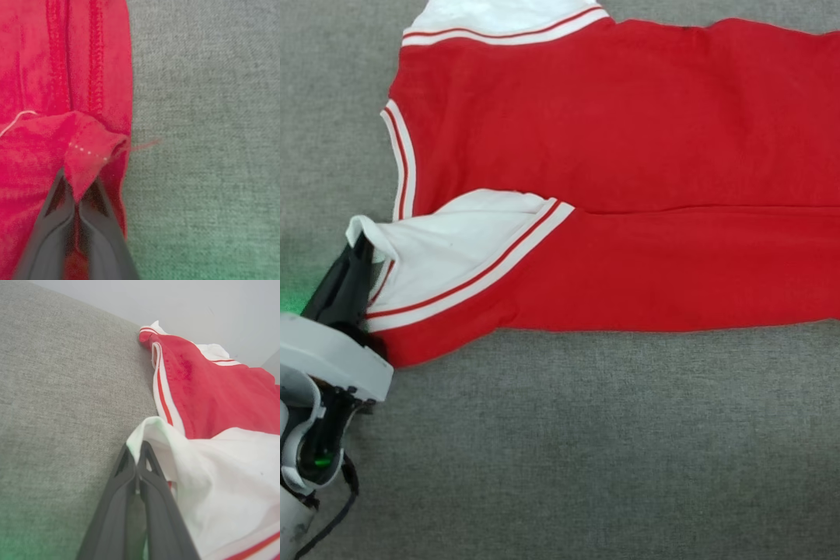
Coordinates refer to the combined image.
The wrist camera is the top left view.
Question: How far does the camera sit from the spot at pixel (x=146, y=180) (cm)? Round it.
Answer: 10 centimetres.

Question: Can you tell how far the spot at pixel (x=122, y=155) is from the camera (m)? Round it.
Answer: 0.10 metres.

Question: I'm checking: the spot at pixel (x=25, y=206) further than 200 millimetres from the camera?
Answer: No.

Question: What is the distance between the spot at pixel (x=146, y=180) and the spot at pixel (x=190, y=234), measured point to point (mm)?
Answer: 21 millimetres.

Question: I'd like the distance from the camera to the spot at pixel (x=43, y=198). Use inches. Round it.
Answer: 4 inches.

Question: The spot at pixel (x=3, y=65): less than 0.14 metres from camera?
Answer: Yes.

